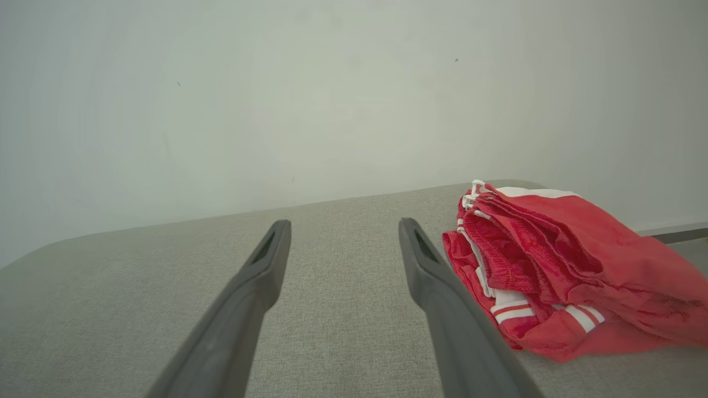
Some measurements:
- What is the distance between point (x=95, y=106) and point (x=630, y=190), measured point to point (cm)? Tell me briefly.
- The distance from point (x=95, y=106) to point (x=630, y=190) is 128.3 cm.
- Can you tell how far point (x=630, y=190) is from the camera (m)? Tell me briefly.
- The camera is separated from point (x=630, y=190) by 0.642 m.
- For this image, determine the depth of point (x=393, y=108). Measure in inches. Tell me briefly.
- In camera coordinates, point (x=393, y=108) has a depth of 22.6 in.
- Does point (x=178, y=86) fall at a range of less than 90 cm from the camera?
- yes
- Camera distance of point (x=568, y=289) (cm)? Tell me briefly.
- Measured from the camera, point (x=568, y=289) is 18.8 cm away.
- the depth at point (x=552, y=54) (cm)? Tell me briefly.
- The z-distance from the camera to point (x=552, y=54) is 51.8 cm.
